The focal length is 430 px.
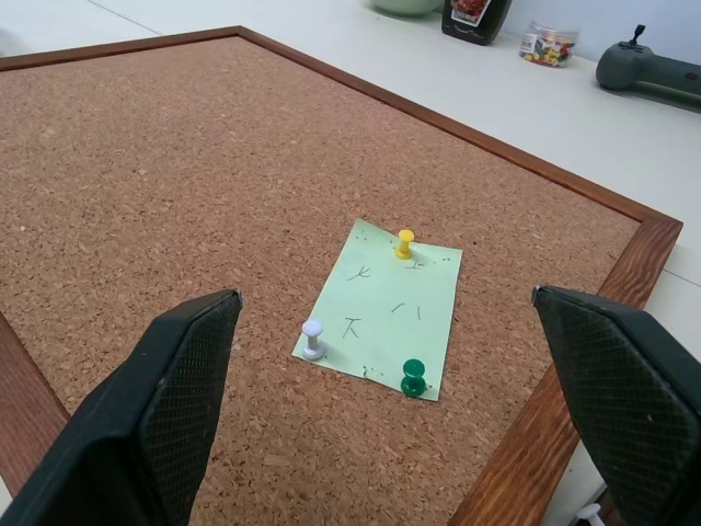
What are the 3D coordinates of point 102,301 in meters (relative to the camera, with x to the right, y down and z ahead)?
(-0.086, 0.013, 0.153)

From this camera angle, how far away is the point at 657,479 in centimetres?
6.3

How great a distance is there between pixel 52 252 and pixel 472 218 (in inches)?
7.39

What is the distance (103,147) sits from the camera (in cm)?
22.7

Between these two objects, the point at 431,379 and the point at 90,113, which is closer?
the point at 431,379

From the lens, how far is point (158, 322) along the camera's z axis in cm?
7.6

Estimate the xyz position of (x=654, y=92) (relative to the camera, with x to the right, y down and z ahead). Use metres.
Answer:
(0.330, -0.184, 0.451)

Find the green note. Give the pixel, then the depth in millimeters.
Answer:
(390, 312), 164 millimeters

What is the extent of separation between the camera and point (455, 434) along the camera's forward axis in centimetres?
13.2

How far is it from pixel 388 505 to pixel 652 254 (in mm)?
183

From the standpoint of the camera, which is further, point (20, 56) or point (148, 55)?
point (148, 55)

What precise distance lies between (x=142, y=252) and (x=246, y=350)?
6.5 centimetres

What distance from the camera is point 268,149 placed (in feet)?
0.803

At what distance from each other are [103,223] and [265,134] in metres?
0.111

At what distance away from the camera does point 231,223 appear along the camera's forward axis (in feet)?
0.635

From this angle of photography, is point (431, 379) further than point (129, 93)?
No

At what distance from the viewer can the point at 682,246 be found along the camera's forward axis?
0.242m

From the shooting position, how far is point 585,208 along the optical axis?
239 millimetres
